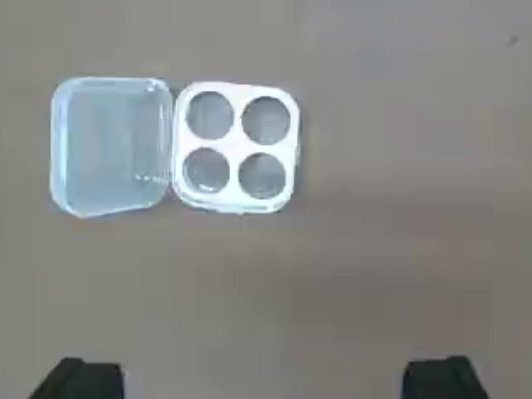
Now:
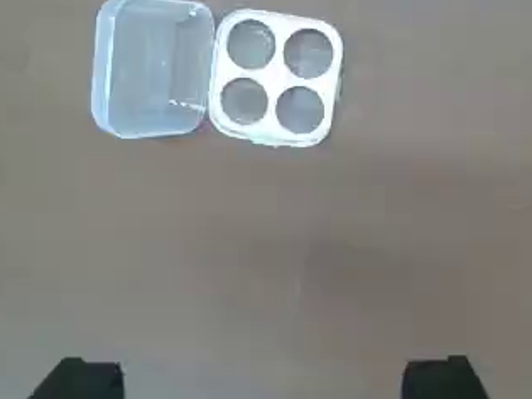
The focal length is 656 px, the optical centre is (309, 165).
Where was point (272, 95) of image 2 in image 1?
[234, 163]
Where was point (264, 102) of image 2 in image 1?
[226, 170]
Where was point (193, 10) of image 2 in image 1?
[150, 87]
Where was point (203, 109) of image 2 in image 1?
[166, 181]
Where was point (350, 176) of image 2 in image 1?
[318, 238]
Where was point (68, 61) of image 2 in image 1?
[35, 141]
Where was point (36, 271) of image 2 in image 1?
[12, 350]
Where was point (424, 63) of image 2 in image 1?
[383, 122]
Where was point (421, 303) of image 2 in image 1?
[399, 361]
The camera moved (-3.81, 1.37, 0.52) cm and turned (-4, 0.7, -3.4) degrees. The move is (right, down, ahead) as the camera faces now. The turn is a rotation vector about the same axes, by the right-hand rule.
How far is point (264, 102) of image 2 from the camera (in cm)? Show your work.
In image 1: (226, 170)
Lens distortion: small
With the camera's turn undone = (226, 170) rotated by (4, -0.7, 3.4) degrees = (219, 119)
Disparity in x = 219 - 264 = -45 px
Pixels from centre = 219 - 309 = -90 px
Depth = (focal length * move right - pixels from centre * move ahead) / disparity = (656 * (-3.81) - (-90) * 0.52) / (-45) = (-2499.36 - (-46.8)) / (-45) = -2452.56 / (-45) = 54.5 cm
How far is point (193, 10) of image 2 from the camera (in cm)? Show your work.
In image 1: (150, 87)
Lens distortion: small
With the camera's turn undone = (150, 87) rotated by (4, -0.7, 3.4) degrees = (146, 30)
Disparity in x = 146 - 193 = -47 px
Pixels from centre = 146 - 309 = -163 px
Depth = (focal length * move right - pixels from centre * move ahead) / disparity = (656 * (-3.81) - (-163) * 0.52) / (-47) = (-2499.36 - (-84.76)) / (-47) = -2414.6 / (-47) = 51.4 cm
